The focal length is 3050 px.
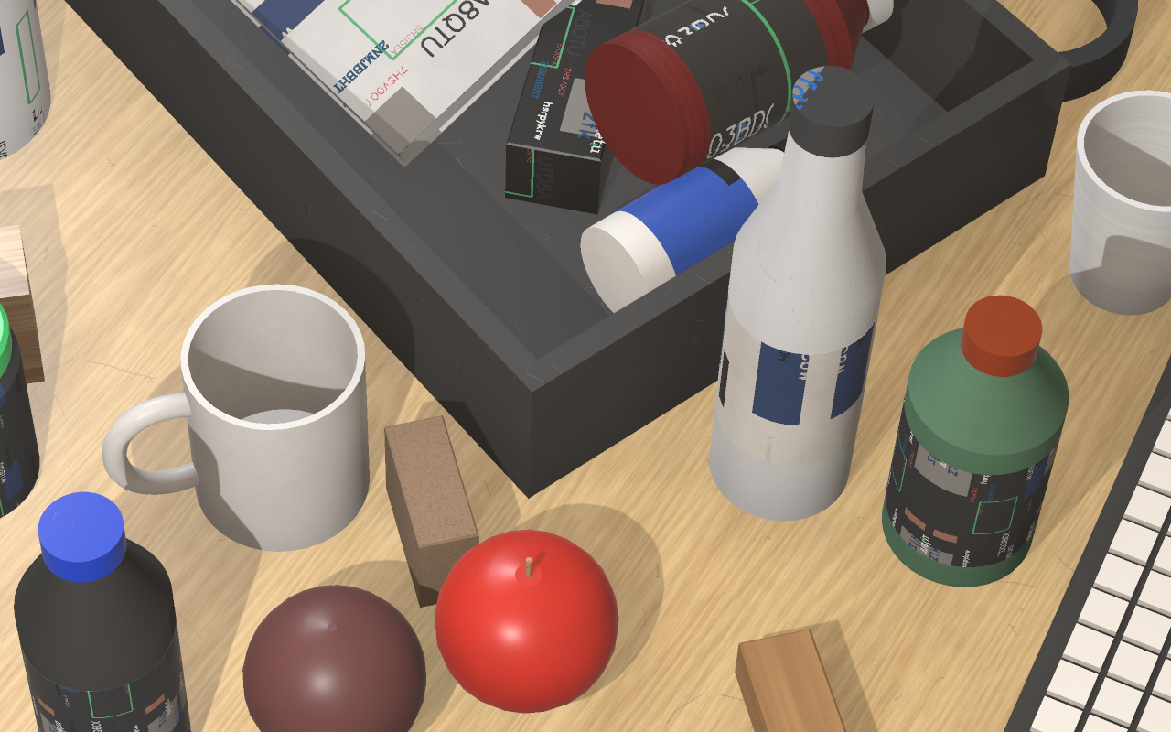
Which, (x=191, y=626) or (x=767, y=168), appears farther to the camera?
(x=767, y=168)

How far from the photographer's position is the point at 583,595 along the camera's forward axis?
1182mm

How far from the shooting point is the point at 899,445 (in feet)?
4.04

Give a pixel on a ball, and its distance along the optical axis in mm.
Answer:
[334,665], 1151 mm

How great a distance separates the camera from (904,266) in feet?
4.49

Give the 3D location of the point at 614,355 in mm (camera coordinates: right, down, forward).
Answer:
(12, -4, 1248)

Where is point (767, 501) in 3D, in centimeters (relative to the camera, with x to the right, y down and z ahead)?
(7.6, 5.7, 127.1)

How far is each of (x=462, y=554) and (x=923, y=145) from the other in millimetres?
273

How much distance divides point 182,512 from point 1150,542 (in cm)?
40.2

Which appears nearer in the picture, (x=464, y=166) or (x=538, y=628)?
(x=538, y=628)

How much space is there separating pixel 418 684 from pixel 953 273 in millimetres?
341

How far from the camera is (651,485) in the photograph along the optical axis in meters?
1.29

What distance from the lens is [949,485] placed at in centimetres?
121.2

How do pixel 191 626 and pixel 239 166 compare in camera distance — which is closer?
pixel 191 626

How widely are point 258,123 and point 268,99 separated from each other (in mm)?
14

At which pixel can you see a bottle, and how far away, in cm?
[801, 313], 117.0 cm

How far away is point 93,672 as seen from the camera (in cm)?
110.0

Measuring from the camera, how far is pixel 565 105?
1.36 metres

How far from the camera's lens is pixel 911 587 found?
126.3 cm
